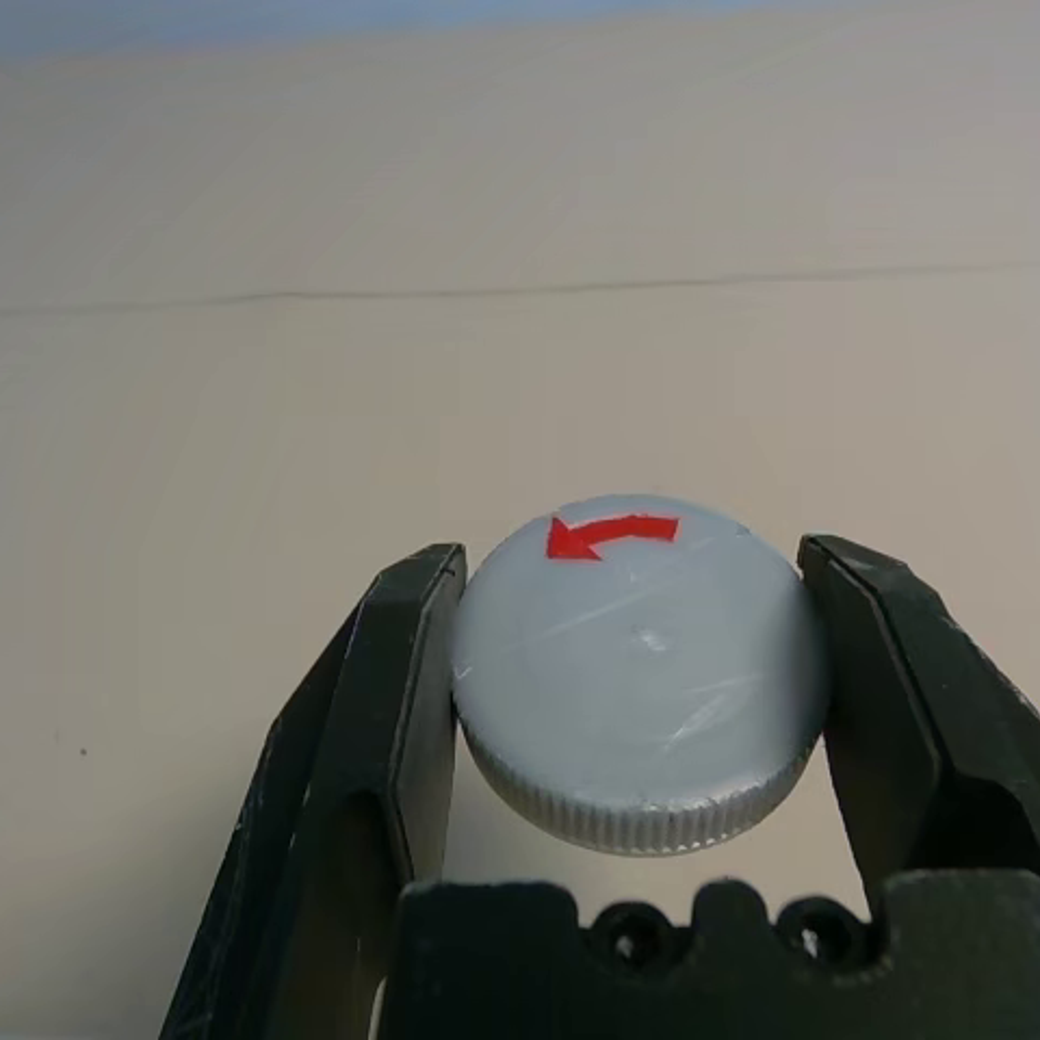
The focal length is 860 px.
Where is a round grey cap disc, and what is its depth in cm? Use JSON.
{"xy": [644, 677], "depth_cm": 10.6}
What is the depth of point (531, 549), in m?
0.119
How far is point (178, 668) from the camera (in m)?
0.247
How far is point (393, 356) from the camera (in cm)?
37.8
